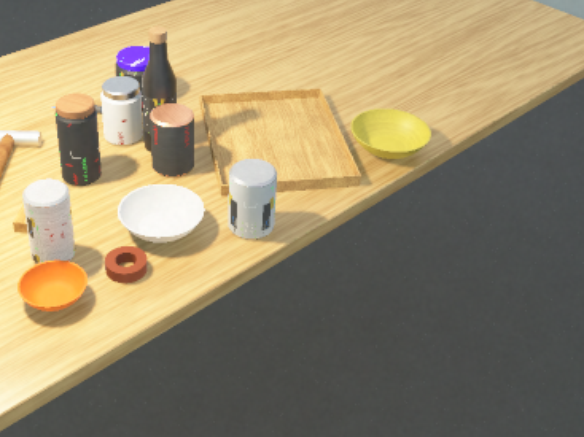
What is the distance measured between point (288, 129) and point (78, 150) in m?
0.414

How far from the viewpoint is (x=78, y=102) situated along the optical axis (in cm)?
138.0

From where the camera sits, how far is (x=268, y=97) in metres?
1.701

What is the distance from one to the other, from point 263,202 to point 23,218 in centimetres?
37.9

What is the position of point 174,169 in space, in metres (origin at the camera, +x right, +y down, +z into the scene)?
(-0.202, -0.085, 1.474)

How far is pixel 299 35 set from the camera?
1.942m

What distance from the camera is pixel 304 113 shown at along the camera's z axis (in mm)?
1674

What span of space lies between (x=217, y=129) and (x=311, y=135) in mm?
176

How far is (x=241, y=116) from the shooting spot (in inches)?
64.99

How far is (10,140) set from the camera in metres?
1.506

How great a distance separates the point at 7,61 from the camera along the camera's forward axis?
1.773 m

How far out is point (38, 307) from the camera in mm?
1189

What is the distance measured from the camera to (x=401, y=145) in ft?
5.264

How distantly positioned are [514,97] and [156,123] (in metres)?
0.770

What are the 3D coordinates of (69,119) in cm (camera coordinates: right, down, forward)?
(-35.7, -15.8, 136.8)

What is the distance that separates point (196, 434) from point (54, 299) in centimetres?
105.2

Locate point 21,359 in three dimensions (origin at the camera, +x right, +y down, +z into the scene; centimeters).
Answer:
(-35.9, 18.8, 114.9)

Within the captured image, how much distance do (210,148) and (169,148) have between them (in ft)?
0.394
